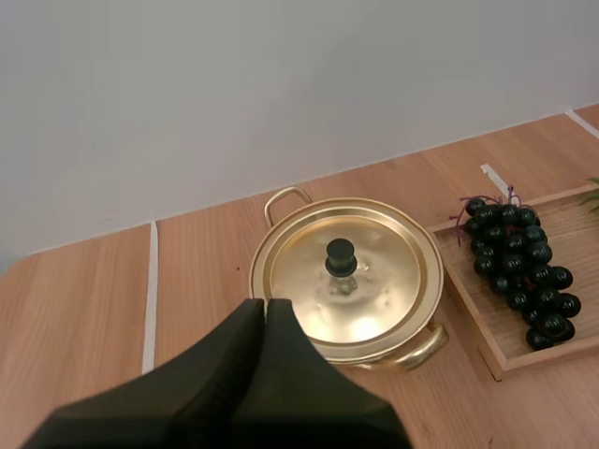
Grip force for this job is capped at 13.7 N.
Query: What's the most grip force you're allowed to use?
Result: 13.7 N
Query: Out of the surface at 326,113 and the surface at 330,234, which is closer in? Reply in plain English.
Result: Of the surface at 326,113 and the surface at 330,234, the lower depth value goes to the surface at 330,234.
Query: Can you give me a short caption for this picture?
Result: A gold-coloured lidded pot sits on a wood-look table beside a tray of dark grapes.
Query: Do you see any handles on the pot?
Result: Yes, the pot has a looped handle on each side.
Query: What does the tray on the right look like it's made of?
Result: The tray looks like it's made of wood.
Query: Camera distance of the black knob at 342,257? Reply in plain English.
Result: Seen from the camera, the black knob at 342,257 lies at a depth of 0.303 m.
